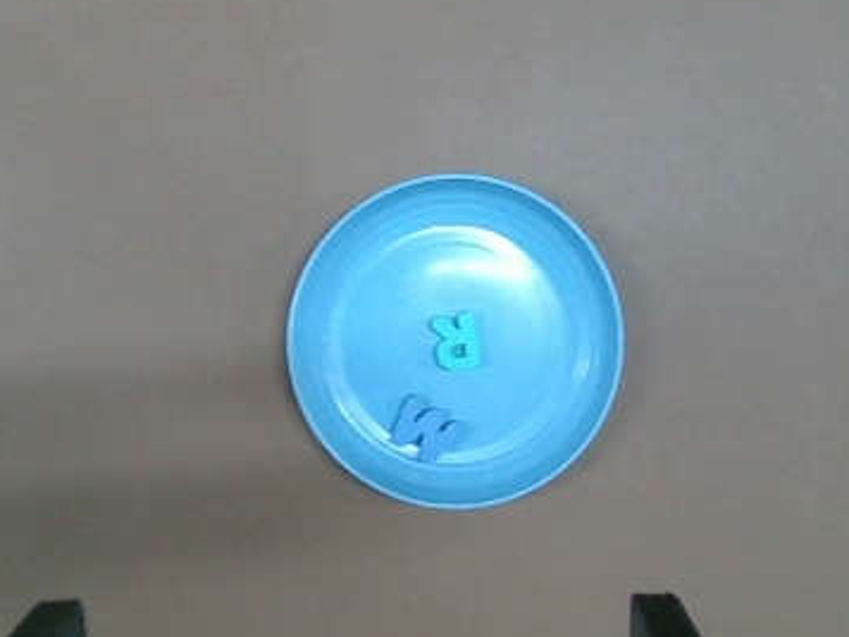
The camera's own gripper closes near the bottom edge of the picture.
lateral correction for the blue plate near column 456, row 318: 3.5 centimetres right
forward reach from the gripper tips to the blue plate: 39.8 centimetres
